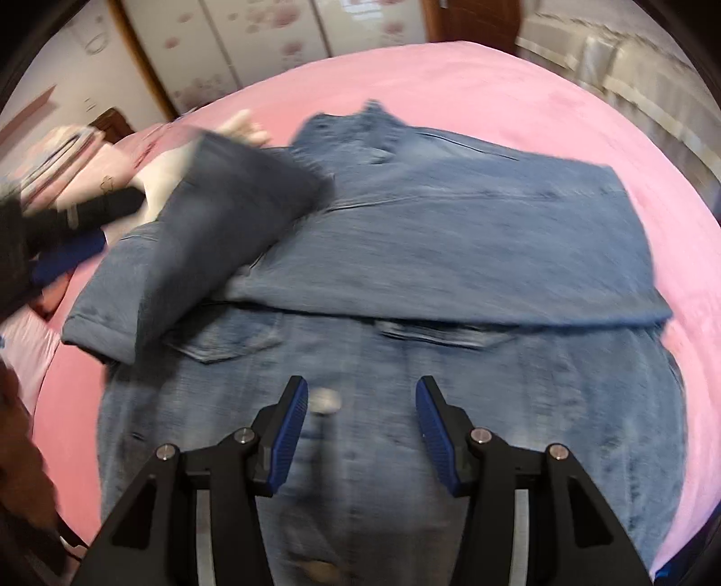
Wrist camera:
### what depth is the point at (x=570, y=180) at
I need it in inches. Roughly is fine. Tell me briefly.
About 8 inches.

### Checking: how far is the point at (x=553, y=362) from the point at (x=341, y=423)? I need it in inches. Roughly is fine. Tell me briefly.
About 5 inches apart.

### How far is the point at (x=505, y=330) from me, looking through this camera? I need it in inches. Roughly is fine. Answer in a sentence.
It's roughly 6 inches from the lens.

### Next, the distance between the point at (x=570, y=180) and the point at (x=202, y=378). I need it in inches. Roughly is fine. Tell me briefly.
Approximately 16 inches.

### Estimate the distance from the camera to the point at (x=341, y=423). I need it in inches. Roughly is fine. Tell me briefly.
About 6 inches from the camera.

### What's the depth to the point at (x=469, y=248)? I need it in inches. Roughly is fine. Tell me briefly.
Somewhere near 8 inches.

